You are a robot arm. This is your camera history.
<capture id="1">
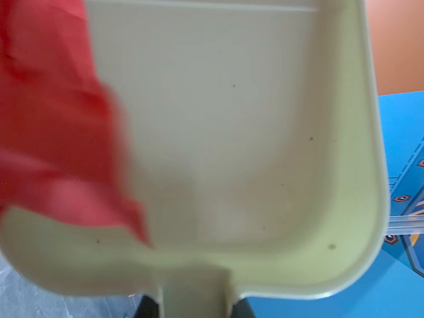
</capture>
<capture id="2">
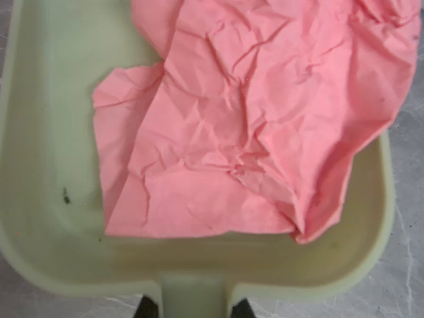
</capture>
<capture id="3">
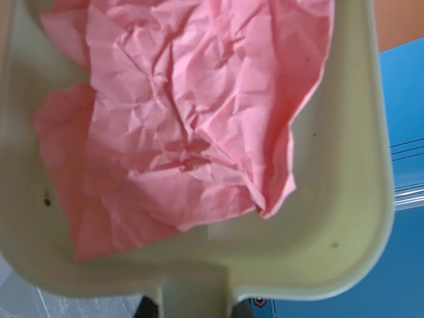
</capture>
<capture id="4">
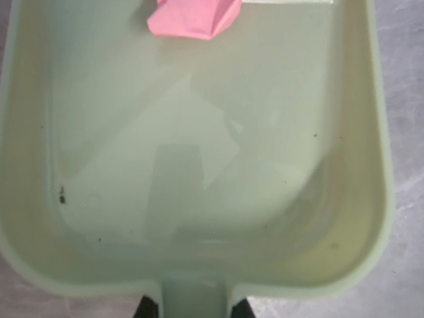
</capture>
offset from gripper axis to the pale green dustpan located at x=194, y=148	Right: 0.1 centimeters; up: 3.4 centimeters
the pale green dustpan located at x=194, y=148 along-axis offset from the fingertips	3.4 centimeters
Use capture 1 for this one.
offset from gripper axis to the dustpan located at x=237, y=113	Right: 1.8 centimeters; up: 4.5 centimeters
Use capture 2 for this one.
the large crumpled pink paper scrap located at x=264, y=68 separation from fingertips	7.5 centimeters
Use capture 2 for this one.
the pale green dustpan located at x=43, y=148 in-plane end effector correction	Left: 5.6 centimeters; up: 3.4 centimeters
